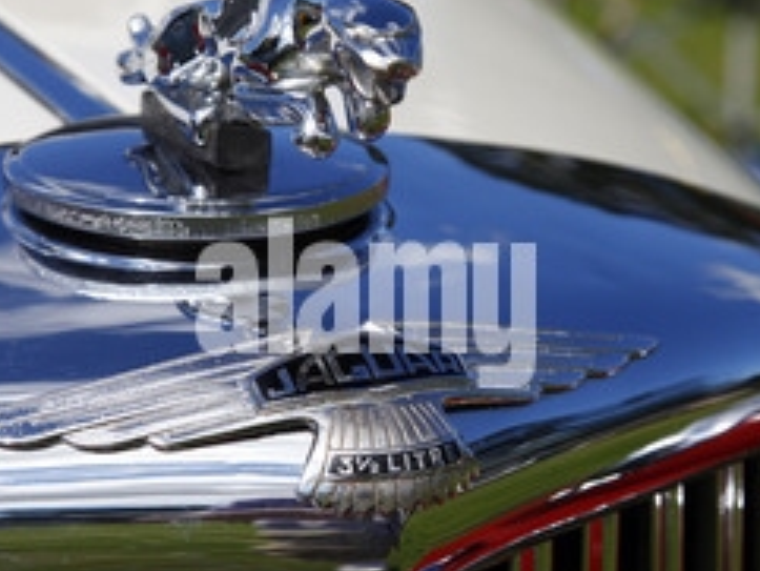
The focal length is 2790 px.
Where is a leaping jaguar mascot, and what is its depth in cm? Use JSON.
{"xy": [282, 58], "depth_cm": 58.2}
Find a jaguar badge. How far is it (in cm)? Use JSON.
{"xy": [326, 399], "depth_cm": 57.1}
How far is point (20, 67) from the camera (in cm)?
67.8
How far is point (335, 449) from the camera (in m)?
0.57
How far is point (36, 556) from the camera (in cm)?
56.6
